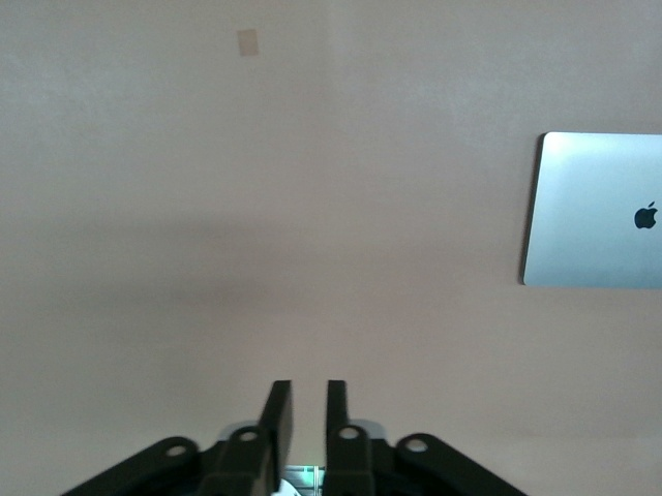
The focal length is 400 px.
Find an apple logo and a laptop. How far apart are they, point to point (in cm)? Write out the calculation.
Apple logo: pixel (644, 217), depth ≈ 54.1 cm
Laptop: pixel (594, 224), depth ≈ 54.4 cm
Gap across the image ≈ 6.8 cm
Depth gap = 54.4 − 54.1 = 0.3 cm
Distance = √(gap across the image² + depth gap²) = √(6.8² + 0.3²) = 6.8 cm
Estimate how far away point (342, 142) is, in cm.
52.6
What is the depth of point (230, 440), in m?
0.12
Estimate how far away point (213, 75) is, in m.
0.51
